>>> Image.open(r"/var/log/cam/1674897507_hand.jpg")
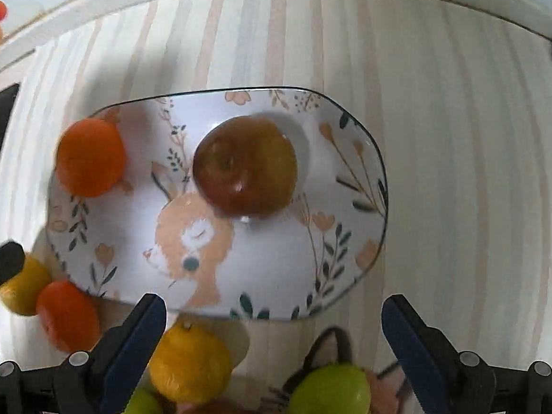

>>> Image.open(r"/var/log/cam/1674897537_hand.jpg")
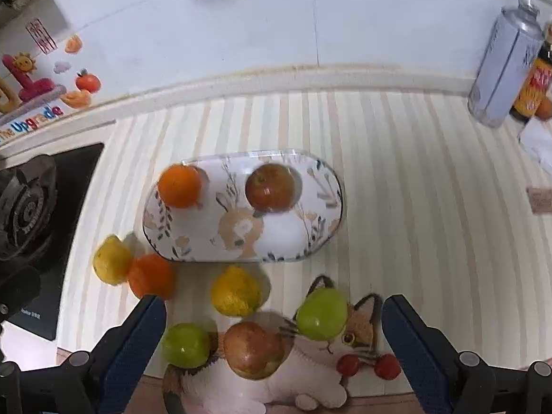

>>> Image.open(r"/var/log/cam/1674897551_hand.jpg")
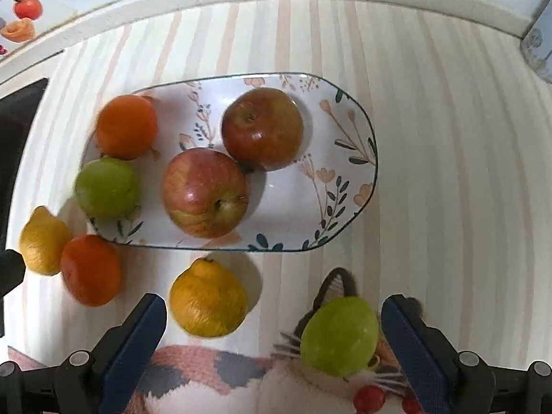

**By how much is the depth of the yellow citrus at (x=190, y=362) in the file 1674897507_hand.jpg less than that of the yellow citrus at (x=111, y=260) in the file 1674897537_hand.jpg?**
0.187 metres

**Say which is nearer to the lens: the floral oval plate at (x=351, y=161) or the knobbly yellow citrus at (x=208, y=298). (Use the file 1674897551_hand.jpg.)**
The knobbly yellow citrus

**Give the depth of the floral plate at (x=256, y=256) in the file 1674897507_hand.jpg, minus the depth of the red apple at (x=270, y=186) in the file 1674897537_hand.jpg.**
-0.144 metres

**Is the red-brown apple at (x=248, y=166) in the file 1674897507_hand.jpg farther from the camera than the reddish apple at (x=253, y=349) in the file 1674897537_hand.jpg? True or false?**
False

